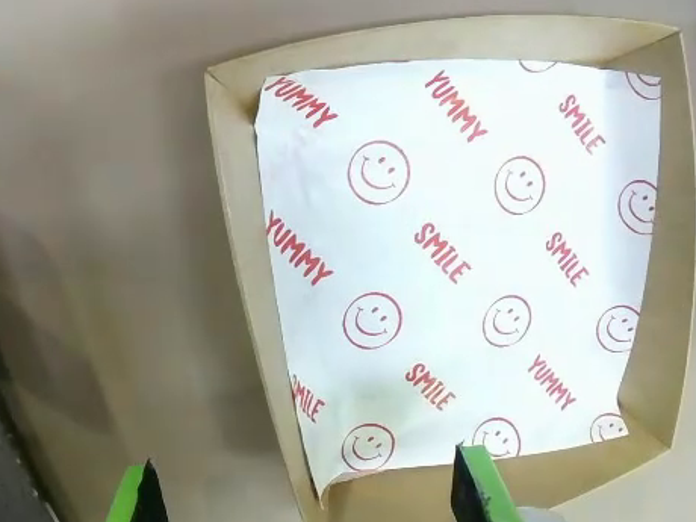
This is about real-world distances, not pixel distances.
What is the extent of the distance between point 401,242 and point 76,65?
0.344 feet

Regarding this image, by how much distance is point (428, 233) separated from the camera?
0.161 meters

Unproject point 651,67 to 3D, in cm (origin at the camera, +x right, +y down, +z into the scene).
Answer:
(9.3, -6.0, 14.4)

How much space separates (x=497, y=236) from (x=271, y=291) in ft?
0.233

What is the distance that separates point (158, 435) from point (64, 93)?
10.6cm

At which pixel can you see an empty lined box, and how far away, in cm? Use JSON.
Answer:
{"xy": [450, 286], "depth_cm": 16.6}

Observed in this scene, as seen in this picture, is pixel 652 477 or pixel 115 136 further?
pixel 652 477

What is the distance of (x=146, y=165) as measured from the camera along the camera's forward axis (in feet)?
0.460

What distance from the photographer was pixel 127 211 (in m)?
0.142

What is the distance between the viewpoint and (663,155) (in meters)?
0.151

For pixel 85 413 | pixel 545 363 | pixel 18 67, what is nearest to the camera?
pixel 18 67

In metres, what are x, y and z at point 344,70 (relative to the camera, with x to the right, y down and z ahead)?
(-0.001, -0.051, 0.142)

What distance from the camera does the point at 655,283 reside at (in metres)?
0.166

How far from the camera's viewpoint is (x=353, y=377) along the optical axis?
0.167 m

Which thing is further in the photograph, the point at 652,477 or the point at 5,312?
the point at 652,477

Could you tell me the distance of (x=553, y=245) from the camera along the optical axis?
0.171 meters

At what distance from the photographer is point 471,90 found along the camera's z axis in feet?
0.498

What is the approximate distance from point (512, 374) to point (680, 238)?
0.239 feet
